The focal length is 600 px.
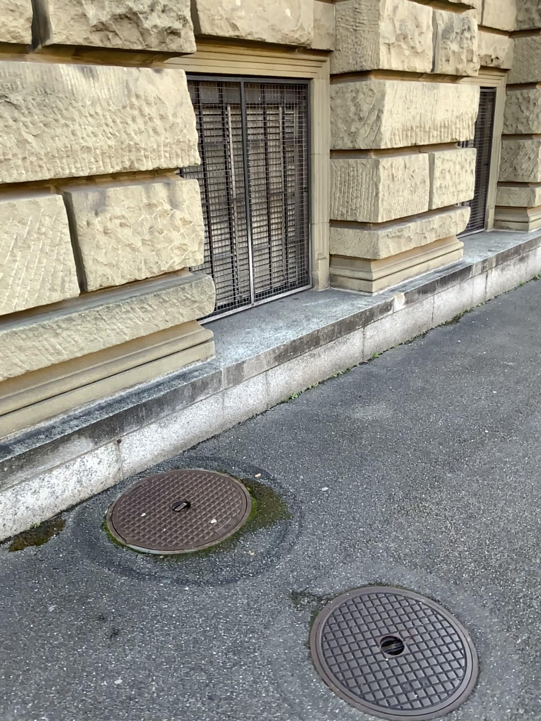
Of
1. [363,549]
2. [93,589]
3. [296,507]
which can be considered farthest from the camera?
[296,507]

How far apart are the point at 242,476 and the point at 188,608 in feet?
2.95

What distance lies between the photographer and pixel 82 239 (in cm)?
265

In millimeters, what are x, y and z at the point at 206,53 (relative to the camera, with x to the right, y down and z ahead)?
(-367, -1725, 3432)

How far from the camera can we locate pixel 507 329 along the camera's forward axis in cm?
498

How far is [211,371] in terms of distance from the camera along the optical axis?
3.28m

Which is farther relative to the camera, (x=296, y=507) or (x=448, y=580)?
(x=296, y=507)

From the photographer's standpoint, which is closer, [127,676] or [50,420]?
[127,676]

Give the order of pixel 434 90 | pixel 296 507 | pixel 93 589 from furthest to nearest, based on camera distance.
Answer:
pixel 434 90 → pixel 296 507 → pixel 93 589

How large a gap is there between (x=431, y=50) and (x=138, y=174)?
290cm

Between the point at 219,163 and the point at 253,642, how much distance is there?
2.98 metres

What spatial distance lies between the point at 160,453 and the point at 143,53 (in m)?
1.94

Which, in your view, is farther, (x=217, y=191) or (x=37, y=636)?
(x=217, y=191)

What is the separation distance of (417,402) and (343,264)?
1389mm

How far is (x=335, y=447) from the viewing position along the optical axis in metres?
3.23

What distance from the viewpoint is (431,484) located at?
2883mm

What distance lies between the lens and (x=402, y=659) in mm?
1937

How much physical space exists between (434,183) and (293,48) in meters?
1.70

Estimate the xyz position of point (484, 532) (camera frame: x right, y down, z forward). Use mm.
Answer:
(914, 763, 2527)

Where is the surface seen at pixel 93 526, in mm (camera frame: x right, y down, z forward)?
(-765, 755, 2582)

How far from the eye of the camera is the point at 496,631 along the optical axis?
2.04m

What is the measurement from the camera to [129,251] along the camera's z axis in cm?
287

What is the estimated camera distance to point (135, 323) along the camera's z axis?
290cm
